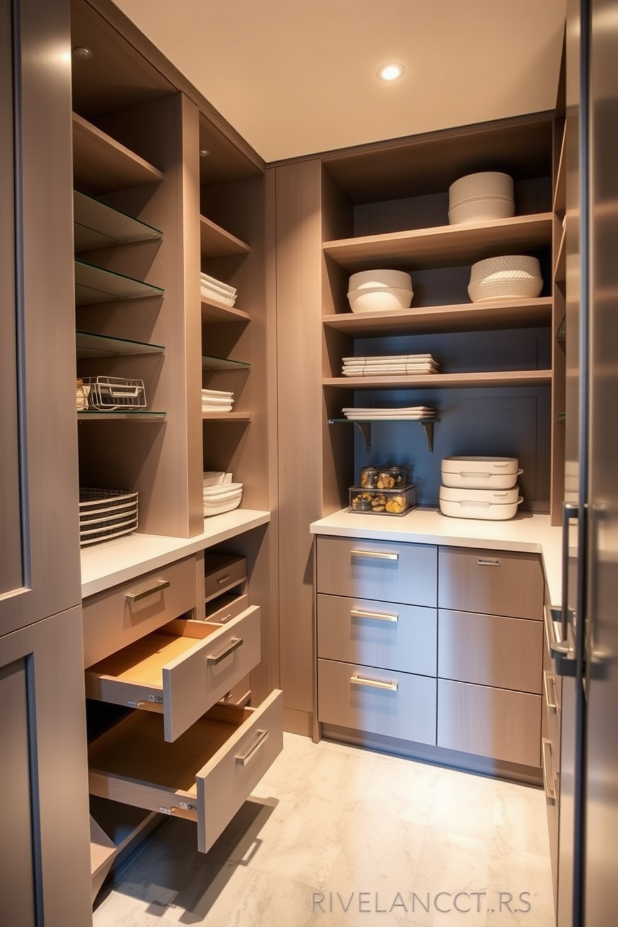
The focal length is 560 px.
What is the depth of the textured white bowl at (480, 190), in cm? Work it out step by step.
Opposite edges: (448, 192), (513, 185)
Actual size ≈ 23.9 cm
Size in the image = √((513 − 448)² + (192 − 185)²) = 65 px
Depth = focal length × actual size ÷ size in the image = 560 × 23.9 ÷ 65 = 205.9 cm
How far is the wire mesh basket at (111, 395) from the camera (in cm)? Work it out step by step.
Opposite edges: (76, 393), (145, 393)
Actual size ≈ 21.0 cm
Size in the image = 145 − 76 = 69 px
Depth = focal length × actual size ÷ size in the image = 560 × 21.0 ÷ 69 = 170.4 cm
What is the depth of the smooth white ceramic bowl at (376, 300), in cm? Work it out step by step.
Opposite edges: (347, 299), (413, 295)
Actual size ≈ 26.2 cm
Size in the image = √((413 − 347)² + (299 − 295)²) = 66 px
Depth = focal length × actual size ÷ size in the image = 560 × 26.2 ÷ 66 = 222.3 cm
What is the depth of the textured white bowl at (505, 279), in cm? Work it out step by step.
Opposite edges: (467, 286), (542, 280)
Actual size ≈ 27.3 cm
Size in the image = √((542 − 467)² + (286 − 280)²) = 75 px
Depth = focal length × actual size ÷ size in the image = 560 × 27.3 ÷ 75 = 203.8 cm
